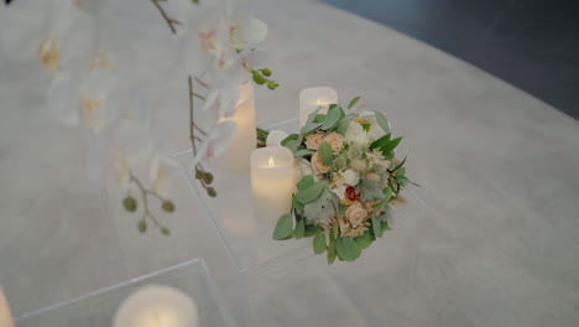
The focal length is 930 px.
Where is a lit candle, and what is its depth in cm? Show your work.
Location: (243, 133)
Edge pixels: (235, 171), (249, 83)
Apparent span = sqrt((249 - 235)^2 + (171 - 83)^2) = 89 px
Physical span ≈ 16.7 cm
Distance = focal length * physical span / apparent span = 930 * 16.7 / 89 = 174.5 cm
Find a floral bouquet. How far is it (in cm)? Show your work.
Location: (343, 181)
Edge pixels: (328, 261), (359, 97)
Apparent span = sqrt((359 - 328)^2 + (261 - 97)^2) = 167 px
Physical span ≈ 28.8 cm
Distance = focal length * physical span / apparent span = 930 * 28.8 / 167 = 160.4 cm
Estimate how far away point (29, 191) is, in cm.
211.1
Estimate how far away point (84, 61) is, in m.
0.87
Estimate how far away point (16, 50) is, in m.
0.88
